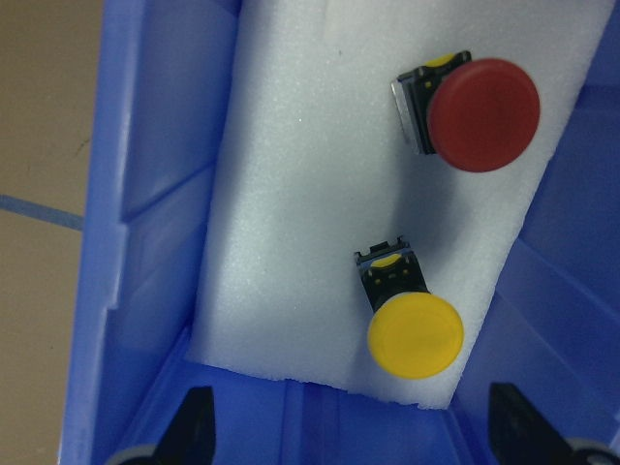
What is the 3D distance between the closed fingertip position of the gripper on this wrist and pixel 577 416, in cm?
9.0

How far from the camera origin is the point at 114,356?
16.2 cm

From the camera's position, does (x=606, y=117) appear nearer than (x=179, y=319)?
Yes

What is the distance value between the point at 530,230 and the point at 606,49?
0.092m

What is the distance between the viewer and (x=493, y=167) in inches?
6.20

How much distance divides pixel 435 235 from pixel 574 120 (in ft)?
0.289

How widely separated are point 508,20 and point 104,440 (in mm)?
255

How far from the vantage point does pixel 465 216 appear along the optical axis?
0.792 ft

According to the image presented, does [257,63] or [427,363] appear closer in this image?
[427,363]

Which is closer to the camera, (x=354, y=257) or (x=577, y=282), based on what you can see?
(x=577, y=282)

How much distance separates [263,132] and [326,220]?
0.187 feet

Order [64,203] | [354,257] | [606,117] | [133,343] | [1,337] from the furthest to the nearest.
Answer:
[1,337], [64,203], [354,257], [606,117], [133,343]

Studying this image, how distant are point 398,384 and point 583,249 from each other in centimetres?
13.4

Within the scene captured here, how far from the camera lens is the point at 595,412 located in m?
0.163

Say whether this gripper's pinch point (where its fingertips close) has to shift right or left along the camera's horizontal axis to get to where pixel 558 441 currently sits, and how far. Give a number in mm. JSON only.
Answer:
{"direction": "right", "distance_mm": 48}

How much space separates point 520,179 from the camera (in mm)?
235

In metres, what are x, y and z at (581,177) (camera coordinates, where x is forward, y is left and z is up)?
(0.206, -0.124, 0.026)

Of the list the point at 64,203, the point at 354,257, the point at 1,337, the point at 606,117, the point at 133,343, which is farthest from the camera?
the point at 1,337

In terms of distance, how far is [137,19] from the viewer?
121 mm

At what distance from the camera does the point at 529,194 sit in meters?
0.237

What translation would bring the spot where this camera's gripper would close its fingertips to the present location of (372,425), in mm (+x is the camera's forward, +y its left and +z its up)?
(103, -23, -55)

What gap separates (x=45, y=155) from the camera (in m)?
0.264

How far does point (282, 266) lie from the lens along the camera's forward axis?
0.251 meters

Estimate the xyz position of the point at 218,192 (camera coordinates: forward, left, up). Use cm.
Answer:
(23.8, 5.0, 2.2)

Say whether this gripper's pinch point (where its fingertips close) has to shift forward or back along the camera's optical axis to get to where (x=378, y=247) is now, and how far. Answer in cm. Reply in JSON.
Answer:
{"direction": "forward", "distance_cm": 8.2}

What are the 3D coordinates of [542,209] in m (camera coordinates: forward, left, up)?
(0.231, -0.118, 0.013)

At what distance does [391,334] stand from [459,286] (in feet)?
0.303
